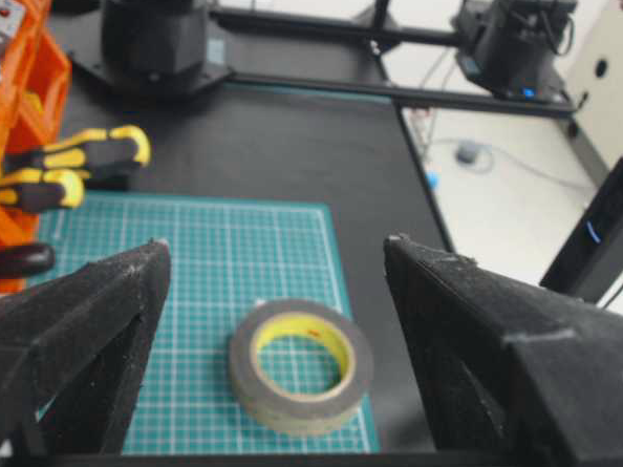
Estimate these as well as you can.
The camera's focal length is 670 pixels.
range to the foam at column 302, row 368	56.0 cm
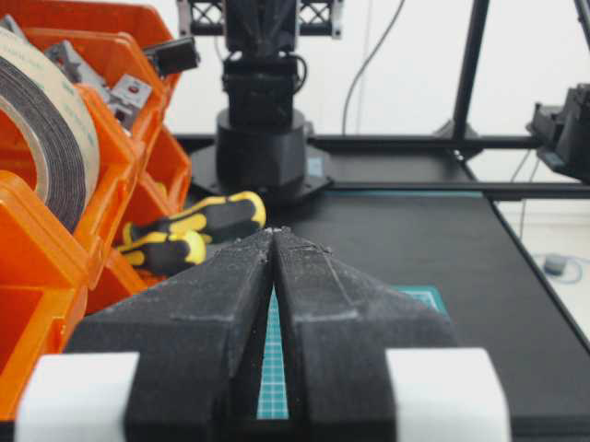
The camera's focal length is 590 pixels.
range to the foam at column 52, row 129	23.5 cm
